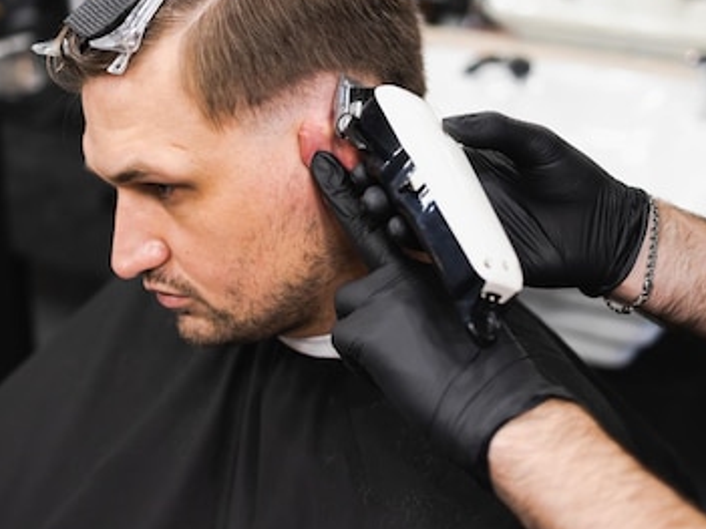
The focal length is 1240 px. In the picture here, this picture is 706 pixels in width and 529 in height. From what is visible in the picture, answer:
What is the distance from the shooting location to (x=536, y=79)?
2273 millimetres

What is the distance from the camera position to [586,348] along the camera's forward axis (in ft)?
6.09

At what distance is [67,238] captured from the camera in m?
2.65

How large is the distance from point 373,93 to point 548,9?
1.32m

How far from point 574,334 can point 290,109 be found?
27.6 inches

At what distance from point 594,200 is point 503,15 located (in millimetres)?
1182

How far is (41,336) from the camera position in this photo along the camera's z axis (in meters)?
3.38

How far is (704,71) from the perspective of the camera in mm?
2172

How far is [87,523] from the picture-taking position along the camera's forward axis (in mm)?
1532

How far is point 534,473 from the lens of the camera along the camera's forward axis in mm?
1051

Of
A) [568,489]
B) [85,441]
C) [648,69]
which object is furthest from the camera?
[648,69]

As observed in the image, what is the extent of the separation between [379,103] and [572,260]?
309 millimetres

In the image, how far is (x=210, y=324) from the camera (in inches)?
57.5

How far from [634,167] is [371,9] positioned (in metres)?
0.74

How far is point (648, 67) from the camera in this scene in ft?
7.82

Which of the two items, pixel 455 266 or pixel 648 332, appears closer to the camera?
pixel 455 266

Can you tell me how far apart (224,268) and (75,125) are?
3.58 feet

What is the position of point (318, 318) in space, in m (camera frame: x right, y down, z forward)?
(-0.04, 0.06, 1.49)

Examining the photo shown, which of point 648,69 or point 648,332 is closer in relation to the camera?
point 648,332

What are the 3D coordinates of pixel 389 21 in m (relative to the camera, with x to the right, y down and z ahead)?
(0.04, -0.28, 1.40)

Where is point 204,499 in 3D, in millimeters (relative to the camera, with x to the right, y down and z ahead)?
(-180, 284, 1506)

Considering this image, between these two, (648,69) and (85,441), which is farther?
(648,69)

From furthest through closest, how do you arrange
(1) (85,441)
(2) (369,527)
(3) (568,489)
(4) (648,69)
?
1. (4) (648,69)
2. (1) (85,441)
3. (2) (369,527)
4. (3) (568,489)
